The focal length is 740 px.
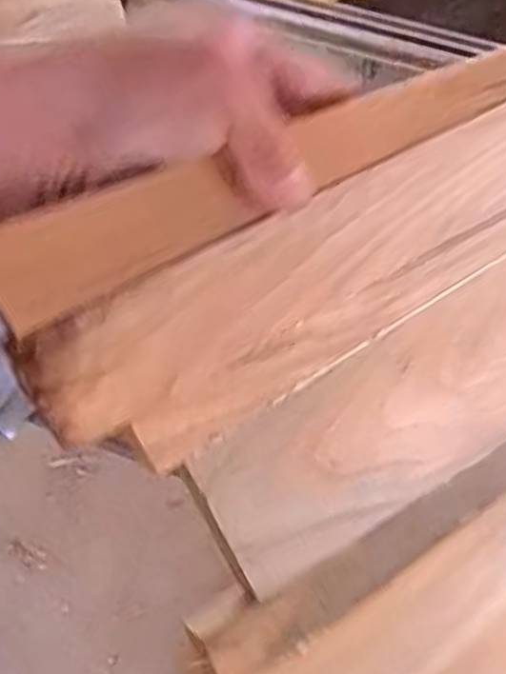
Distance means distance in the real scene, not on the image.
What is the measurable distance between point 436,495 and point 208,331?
6.73 inches

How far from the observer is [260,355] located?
0.343 metres

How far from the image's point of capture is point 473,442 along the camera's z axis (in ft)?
1.365

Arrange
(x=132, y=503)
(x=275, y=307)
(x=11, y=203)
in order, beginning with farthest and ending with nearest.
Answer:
1. (x=132, y=503)
2. (x=275, y=307)
3. (x=11, y=203)

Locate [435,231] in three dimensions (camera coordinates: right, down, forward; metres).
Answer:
(0.096, -0.053, 0.386)

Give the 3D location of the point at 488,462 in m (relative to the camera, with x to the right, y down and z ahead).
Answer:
(0.141, 0.075, 0.424)

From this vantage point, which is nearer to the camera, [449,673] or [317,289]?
[317,289]

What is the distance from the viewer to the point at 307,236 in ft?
1.140

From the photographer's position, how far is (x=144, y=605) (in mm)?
1469

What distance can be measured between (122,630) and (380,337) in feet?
4.143

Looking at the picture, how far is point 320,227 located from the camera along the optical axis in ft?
1.150

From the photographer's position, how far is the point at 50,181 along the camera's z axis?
30.8cm

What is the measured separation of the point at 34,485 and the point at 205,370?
1414 millimetres

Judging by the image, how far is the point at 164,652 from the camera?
1405 mm

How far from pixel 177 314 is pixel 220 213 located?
1.80 inches

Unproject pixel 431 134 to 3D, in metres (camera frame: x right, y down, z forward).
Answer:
(0.091, -0.099, 0.380)

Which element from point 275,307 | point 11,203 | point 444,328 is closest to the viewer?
point 11,203

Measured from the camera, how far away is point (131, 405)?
0.315m

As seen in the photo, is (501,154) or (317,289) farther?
(501,154)

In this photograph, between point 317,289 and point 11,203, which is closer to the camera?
point 11,203

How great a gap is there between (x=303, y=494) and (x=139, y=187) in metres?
0.159

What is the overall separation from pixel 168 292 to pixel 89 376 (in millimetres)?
47

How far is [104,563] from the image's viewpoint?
153.5cm
